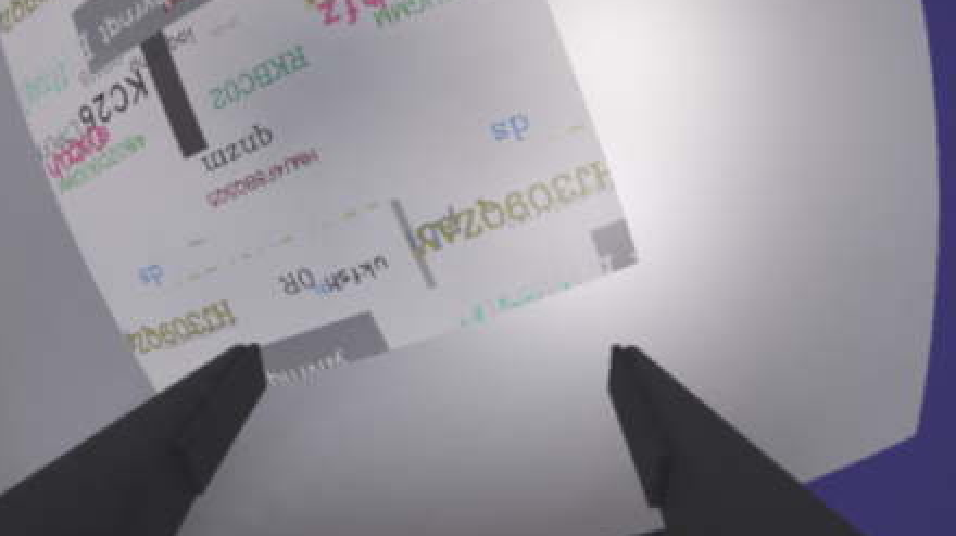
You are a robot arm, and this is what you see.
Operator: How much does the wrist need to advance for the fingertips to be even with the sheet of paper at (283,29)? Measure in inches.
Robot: 3.6
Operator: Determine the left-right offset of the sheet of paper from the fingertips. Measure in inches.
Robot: left by 2.2
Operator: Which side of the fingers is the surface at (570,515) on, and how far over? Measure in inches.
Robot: right by 2.0
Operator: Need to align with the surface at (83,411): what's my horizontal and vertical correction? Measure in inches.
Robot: left by 7.4 and down by 3.9
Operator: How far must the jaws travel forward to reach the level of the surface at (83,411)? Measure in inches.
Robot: 3.8
